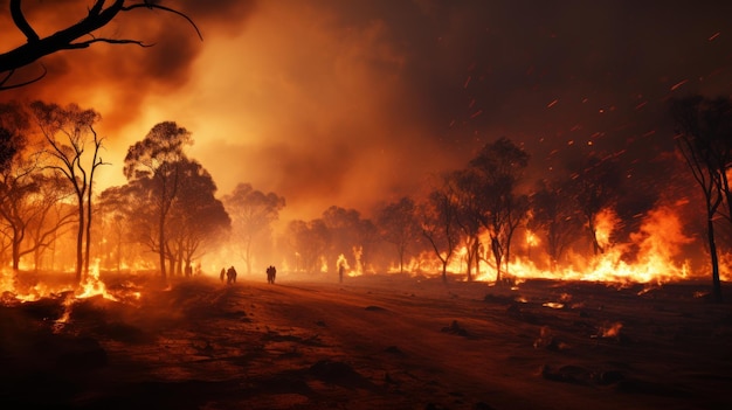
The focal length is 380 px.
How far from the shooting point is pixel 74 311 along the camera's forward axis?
1686 cm

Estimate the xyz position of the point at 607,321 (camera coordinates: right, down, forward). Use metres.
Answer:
(16.59, 8.03, 26.19)

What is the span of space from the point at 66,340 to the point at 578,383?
16827 millimetres

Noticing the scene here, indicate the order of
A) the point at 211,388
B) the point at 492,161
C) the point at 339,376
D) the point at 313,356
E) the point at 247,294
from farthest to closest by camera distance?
the point at 492,161 → the point at 247,294 → the point at 313,356 → the point at 339,376 → the point at 211,388

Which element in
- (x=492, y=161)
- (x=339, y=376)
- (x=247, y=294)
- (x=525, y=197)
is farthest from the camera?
(x=525, y=197)

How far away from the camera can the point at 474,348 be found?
17344mm

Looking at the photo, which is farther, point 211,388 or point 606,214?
point 606,214

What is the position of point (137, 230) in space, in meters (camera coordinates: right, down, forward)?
(-34.59, 3.89, 57.69)

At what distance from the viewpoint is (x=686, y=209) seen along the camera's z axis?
63281mm

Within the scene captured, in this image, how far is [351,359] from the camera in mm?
13914

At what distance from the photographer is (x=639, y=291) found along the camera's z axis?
131ft

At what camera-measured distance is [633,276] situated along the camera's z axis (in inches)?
1970

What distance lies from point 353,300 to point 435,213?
171 ft

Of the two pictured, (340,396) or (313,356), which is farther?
(313,356)

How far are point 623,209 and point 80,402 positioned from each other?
7492 centimetres

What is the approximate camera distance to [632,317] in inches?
1118

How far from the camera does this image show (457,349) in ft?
55.5

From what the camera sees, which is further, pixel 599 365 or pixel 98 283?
pixel 98 283

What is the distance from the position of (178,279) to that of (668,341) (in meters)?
41.9

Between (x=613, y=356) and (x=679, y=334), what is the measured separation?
323 inches

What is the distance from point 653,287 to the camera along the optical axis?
39500 mm

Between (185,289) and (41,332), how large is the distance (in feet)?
56.2

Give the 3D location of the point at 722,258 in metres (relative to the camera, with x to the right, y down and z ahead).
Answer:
(53.85, 8.14, 57.66)
